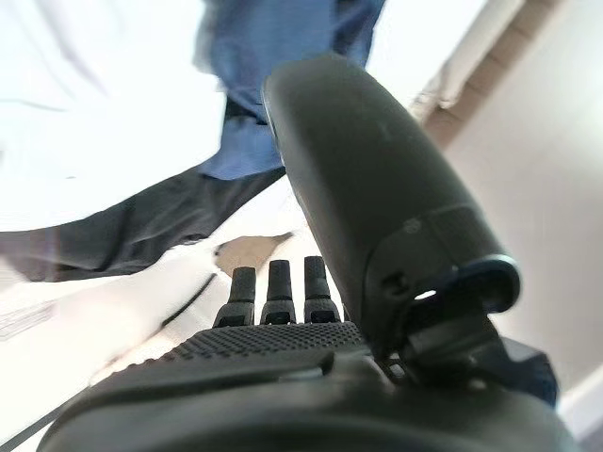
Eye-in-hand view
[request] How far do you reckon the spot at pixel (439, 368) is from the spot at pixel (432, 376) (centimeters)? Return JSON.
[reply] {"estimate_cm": 0.2}
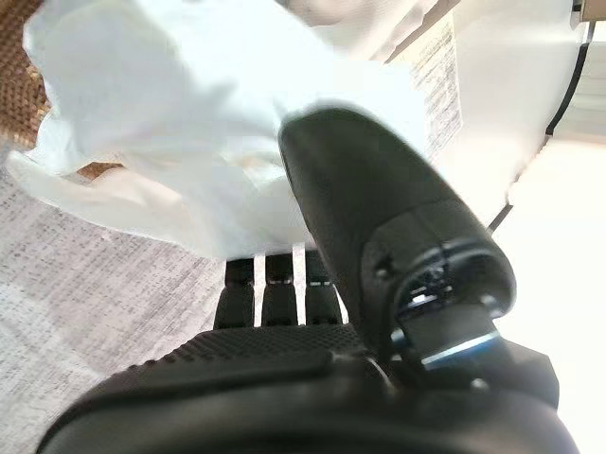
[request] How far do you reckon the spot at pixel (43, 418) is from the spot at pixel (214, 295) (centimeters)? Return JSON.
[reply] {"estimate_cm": 58.2}
